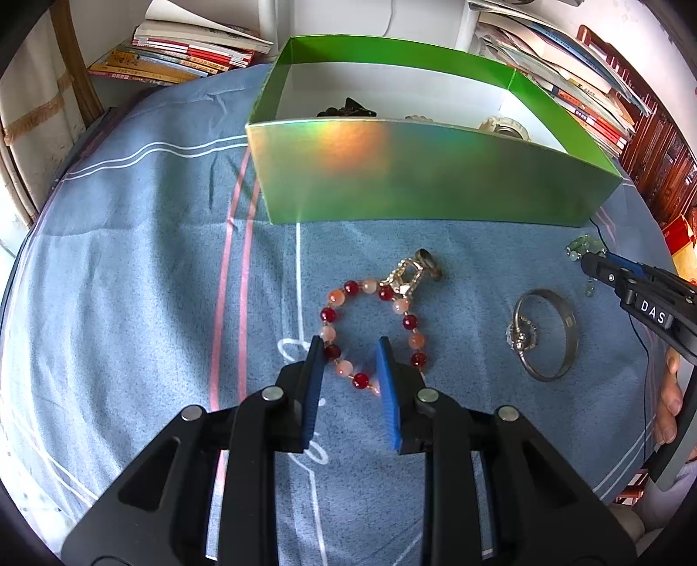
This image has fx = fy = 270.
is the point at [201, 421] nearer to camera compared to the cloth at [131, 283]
Yep.
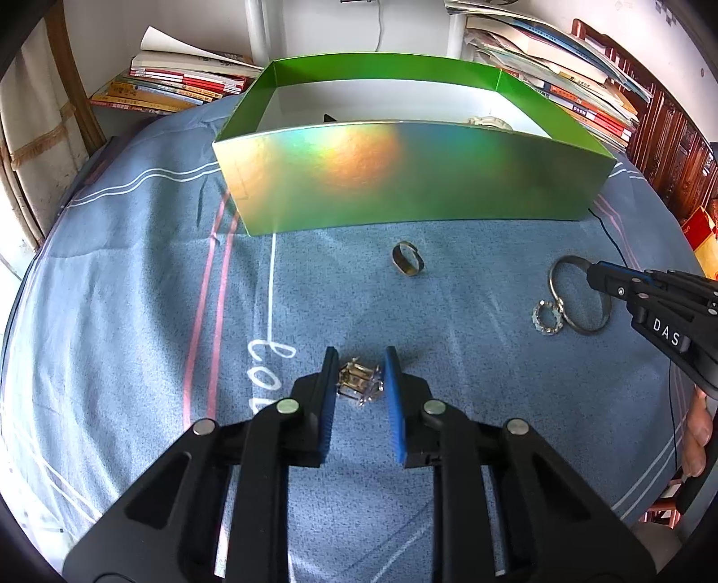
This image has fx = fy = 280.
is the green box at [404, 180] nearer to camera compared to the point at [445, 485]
Nope.
